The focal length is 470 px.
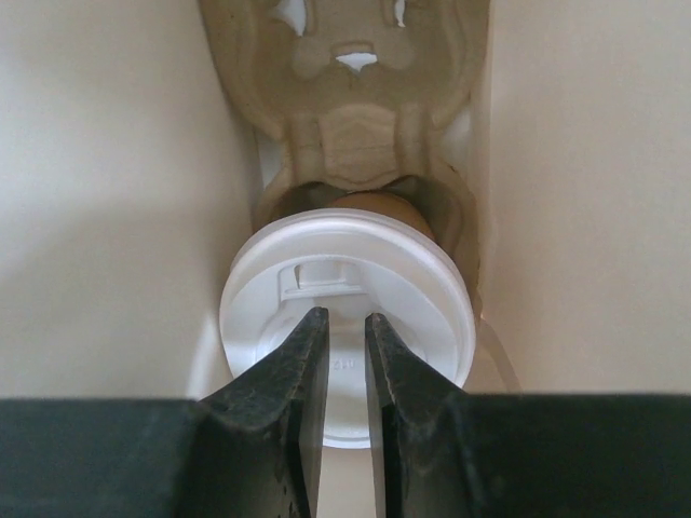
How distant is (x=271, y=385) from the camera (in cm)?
8.5

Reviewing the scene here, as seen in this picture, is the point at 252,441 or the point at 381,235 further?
the point at 381,235

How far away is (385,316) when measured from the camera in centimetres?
15.1

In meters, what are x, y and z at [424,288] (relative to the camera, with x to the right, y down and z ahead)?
(0.024, 0.009, 0.141)

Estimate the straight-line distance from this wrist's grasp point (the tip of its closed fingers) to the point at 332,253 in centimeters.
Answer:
2.4

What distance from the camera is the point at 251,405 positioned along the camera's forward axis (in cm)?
7.5

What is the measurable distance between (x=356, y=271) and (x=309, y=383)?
0.05 metres

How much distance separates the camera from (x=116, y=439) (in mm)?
32

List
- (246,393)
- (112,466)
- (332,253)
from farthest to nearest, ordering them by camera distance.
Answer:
(332,253) → (246,393) → (112,466)

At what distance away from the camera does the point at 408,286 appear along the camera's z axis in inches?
5.50

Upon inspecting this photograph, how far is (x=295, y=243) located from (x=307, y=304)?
0.02 metres

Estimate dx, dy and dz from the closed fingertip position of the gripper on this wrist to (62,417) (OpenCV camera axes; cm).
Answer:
(-2.0, -0.9, -11.6)

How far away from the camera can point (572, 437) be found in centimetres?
3.2

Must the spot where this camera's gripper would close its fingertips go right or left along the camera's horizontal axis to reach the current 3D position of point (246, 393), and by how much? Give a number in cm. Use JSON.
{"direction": "left", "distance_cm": 1.7}

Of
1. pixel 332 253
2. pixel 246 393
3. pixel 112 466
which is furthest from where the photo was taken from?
pixel 332 253

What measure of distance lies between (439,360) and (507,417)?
0.12 m

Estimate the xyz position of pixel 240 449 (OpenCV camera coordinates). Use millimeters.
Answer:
(-10, 18, 45)

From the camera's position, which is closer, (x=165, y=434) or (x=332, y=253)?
(x=165, y=434)

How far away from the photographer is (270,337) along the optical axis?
0.16 m

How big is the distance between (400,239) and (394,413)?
3.02 inches

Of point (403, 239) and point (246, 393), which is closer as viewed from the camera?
point (246, 393)

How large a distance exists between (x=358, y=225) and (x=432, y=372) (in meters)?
0.06

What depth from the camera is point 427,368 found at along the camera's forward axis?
0.310 feet

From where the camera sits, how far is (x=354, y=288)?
145 mm

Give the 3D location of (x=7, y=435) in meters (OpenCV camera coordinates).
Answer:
(-0.023, 0.012, 0.032)
